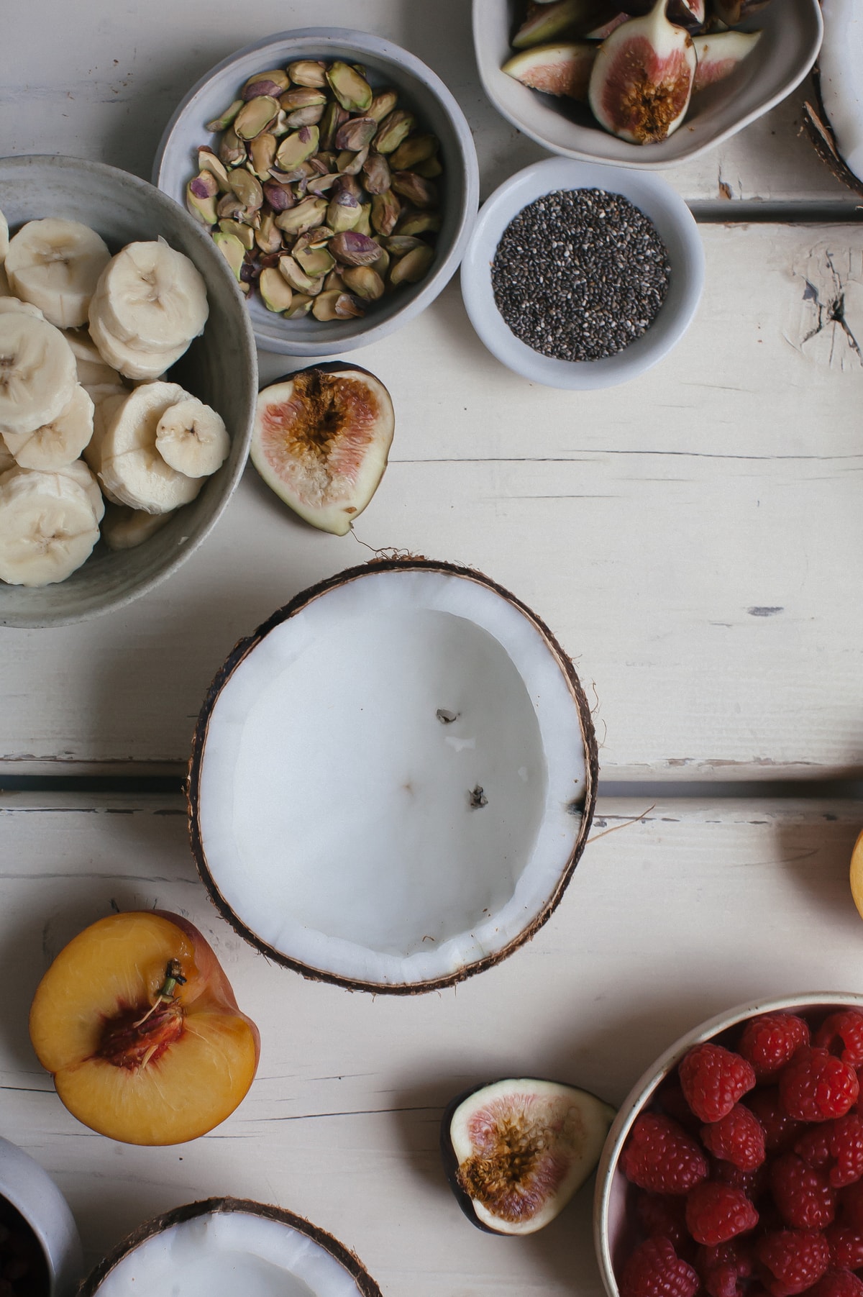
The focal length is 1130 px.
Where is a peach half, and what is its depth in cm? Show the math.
Pixel: (144, 1030)
Endpoints: (85, 929), (203, 1134)
Size in the image = sqrt((203 - 85)^2 + (1134 - 929)^2) = 237 px
Real size ≈ 6.5 cm
Depth = focal length * real size / size in the image = 1130 * 6.5 / 237 = 31.0 cm
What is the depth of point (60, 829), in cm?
34.9
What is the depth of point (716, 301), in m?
0.356
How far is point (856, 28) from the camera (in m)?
0.330
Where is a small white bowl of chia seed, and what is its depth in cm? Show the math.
Pixel: (583, 272)
Endpoints: (464, 298), (702, 249)
Size in the image = sqrt((702 - 464)^2 + (298 - 249)^2) = 243 px
Real size ≈ 7.3 cm
Depth = focal length * real size / size in the image = 1130 * 7.3 / 243 = 33.9 cm
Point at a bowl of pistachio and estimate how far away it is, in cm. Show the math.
Pixel: (326, 183)
Endpoints: (254, 46), (399, 323)
Size in the image = sqrt((399 - 254)^2 + (323 - 46)^2) = 313 px
Real size ≈ 9.1 cm
Depth = focal length * real size / size in the image = 1130 * 9.1 / 313 = 32.9 cm
